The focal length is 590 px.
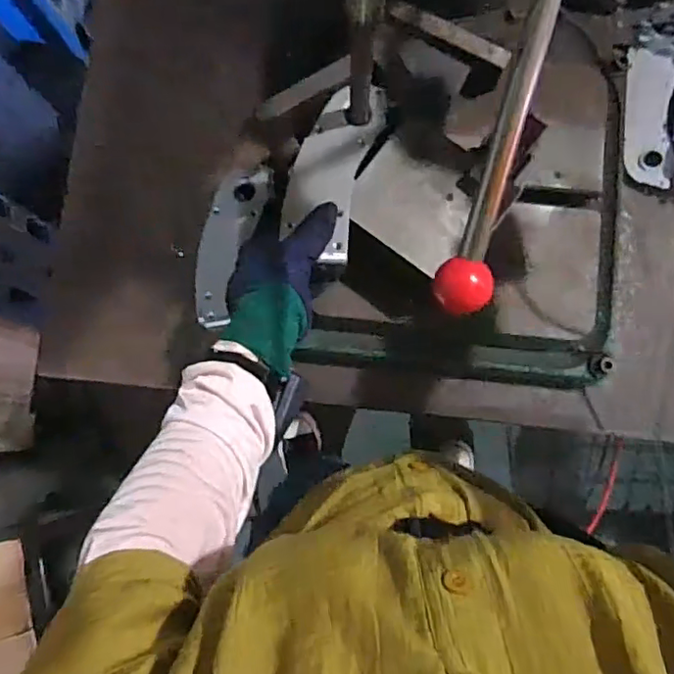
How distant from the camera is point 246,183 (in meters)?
0.640

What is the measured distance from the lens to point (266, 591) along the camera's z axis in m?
0.277

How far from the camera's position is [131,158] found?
680mm

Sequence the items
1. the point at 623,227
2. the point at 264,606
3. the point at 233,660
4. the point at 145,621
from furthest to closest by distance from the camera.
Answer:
the point at 623,227
the point at 145,621
the point at 264,606
the point at 233,660

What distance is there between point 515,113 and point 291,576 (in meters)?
0.241

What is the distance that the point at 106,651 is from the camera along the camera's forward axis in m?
0.292

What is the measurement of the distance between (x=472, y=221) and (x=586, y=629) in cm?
18.5

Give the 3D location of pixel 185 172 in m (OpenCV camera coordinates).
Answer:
(-0.178, -0.193, 0.688)

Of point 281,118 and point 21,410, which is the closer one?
point 281,118

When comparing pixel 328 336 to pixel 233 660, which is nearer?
pixel 233 660

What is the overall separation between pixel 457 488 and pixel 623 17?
617 mm

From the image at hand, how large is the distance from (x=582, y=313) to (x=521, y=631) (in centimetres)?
42.6

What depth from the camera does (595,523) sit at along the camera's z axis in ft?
4.191

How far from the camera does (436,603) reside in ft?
0.853

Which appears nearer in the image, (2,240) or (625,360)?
(625,360)

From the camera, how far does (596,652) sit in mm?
233

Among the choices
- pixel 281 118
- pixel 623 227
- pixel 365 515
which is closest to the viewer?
pixel 365 515

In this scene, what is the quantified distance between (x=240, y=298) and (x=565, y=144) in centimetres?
37.3

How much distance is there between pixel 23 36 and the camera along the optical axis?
0.925 meters

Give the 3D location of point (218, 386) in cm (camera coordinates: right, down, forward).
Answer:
(-8.8, 3.7, 43.5)

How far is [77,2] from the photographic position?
0.881m

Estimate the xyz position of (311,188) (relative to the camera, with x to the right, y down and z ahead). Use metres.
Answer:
(-0.024, -0.136, 0.535)

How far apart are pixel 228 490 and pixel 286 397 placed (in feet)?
0.361
